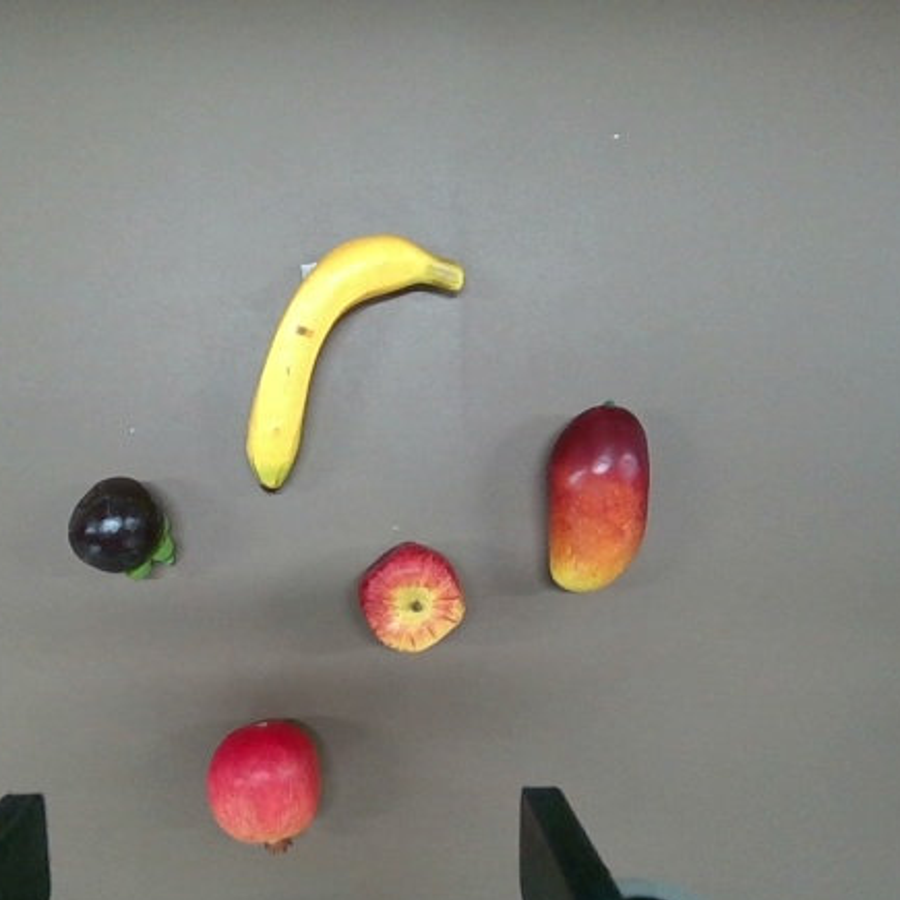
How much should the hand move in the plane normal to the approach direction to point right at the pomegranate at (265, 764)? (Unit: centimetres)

3.8 centimetres left and 13.4 centimetres down

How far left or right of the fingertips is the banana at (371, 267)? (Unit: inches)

1.2 inches right

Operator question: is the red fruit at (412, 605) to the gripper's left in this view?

No

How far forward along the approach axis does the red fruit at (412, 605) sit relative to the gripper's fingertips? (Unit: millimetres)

About 331 millimetres

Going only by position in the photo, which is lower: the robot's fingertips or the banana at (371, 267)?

The robot's fingertips

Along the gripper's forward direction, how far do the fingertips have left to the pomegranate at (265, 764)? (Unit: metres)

About 0.340 metres

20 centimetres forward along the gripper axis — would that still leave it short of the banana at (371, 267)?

Yes

